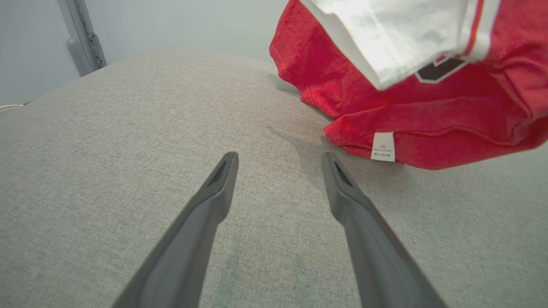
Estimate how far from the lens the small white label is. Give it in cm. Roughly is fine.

19 cm

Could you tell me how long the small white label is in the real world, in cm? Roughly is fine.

3 cm

